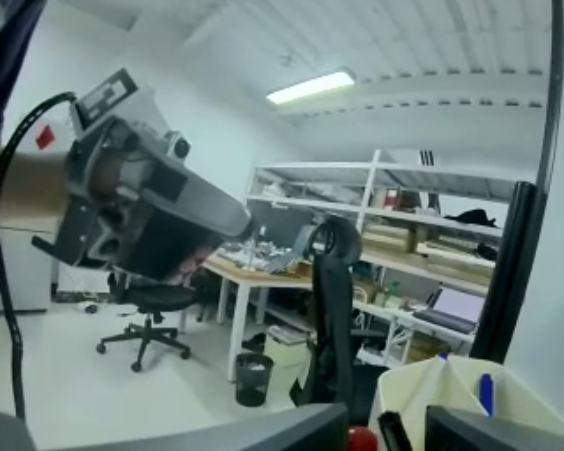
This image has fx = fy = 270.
[request] Depth of point (423,141) from the viewer? Round it. Say it as you would aloud.
[reply] Nine feet
[request] In this image, which is closer: point (261,390) or point (332,187)?
[reply] Point (261,390)
[request] depth from camera for point (443,66)
Round it. Say it as you would aloud.
[reply] Six feet
[request] Find the depth of point (282,293). Round it. Say it as you would aloud.
[reply] Ten feet
[request] Does point (429,182) lie beyond 20 feet of the camera? (Y/N)
[reply] N
[request] Find the depth of point (372,175). Round it. Say it as you would aloud.
[reply] Seven feet
